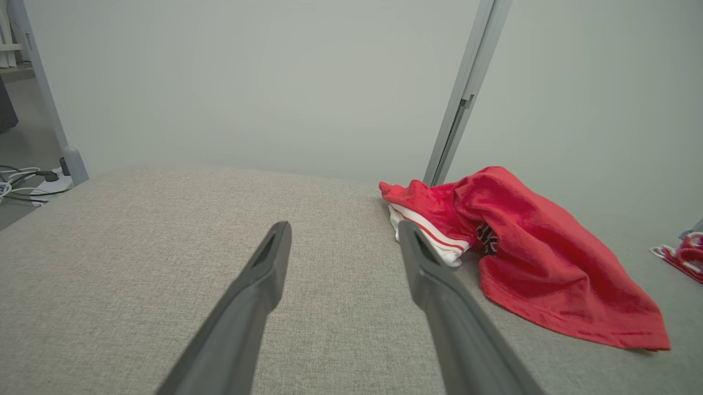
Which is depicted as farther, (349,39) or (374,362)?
(349,39)

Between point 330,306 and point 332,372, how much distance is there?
52mm

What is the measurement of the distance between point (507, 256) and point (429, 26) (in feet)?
1.844

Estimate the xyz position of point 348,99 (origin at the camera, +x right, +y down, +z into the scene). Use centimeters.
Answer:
(-0.8, -27.1, 66.0)

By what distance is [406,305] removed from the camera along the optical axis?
233 mm

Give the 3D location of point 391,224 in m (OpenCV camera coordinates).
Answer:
(0.049, 0.018, 0.339)

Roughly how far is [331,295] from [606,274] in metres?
0.243

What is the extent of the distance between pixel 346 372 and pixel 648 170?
111.2 cm

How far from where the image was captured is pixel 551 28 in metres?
0.593

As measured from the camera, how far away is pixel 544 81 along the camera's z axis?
0.654m

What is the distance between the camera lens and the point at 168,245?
258 mm

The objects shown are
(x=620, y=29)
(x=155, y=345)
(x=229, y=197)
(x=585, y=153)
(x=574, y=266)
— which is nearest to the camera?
(x=155, y=345)

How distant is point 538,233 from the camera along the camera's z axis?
232 mm

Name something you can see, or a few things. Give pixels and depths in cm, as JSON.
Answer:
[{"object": "red garment", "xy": [527, 252], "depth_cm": 22.4}]

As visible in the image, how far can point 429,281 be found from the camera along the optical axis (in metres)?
0.076

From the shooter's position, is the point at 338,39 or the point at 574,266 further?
the point at 338,39

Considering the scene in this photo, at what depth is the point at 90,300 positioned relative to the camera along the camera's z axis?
0.655 feet

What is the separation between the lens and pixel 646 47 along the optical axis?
0.608m
